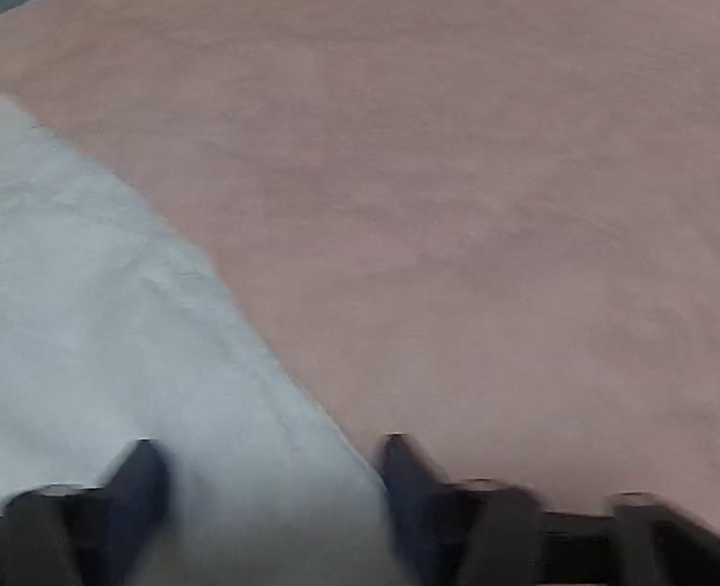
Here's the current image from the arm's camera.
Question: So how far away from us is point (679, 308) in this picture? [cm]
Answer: 16.4 cm

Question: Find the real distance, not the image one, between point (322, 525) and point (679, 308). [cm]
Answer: 10.5 cm

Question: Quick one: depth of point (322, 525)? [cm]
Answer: 11.9 cm

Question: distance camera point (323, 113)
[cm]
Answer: 23.6 cm

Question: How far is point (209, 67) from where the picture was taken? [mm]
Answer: 274 mm

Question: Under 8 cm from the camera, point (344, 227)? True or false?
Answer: False

